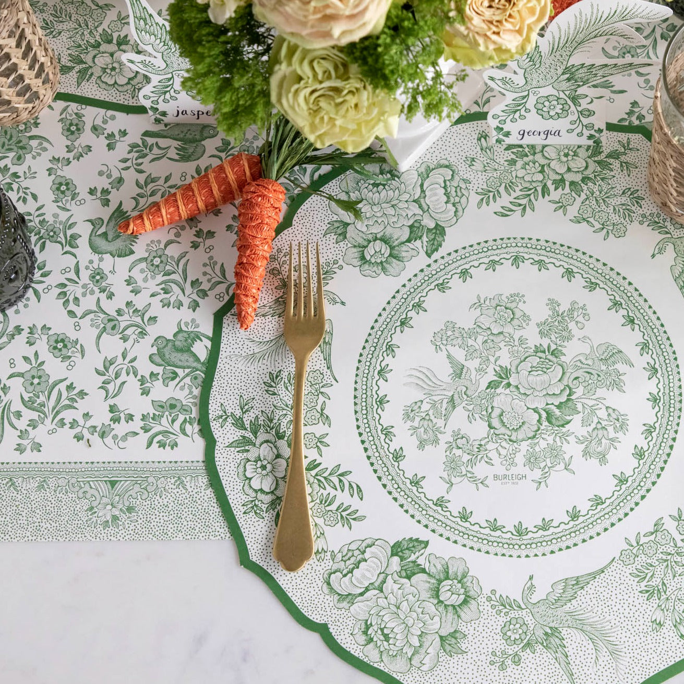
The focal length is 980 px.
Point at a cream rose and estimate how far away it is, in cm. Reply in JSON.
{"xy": [330, 98], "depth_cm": 48.3}
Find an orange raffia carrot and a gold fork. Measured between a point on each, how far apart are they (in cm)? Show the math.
Orange raffia carrot: pixel (254, 243), depth ≈ 59.6 cm
Gold fork: pixel (300, 349), depth ≈ 60.1 cm
Difference in the image plane ≈ 7.0 cm
Depth difference = 60.1 − 59.6 = 0.5 cm
Total distance = √(difference in the image plane² + depth difference²) = √(7.0² + 0.5²) = 7.0 cm
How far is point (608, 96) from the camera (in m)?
0.651
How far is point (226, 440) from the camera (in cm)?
59.7
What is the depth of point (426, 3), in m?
0.471
